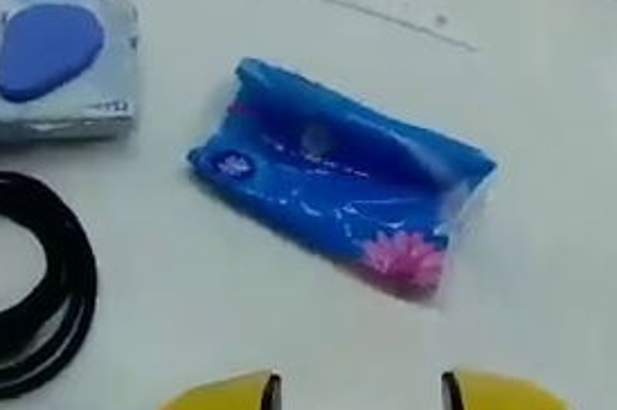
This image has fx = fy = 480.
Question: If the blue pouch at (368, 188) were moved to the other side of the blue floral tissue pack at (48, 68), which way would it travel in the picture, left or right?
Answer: Left

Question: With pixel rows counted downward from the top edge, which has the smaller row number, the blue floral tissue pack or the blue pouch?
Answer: The blue floral tissue pack

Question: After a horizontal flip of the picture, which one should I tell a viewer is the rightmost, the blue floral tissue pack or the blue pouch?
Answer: The blue floral tissue pack

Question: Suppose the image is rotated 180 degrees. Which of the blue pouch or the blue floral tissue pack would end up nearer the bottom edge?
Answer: The blue floral tissue pack

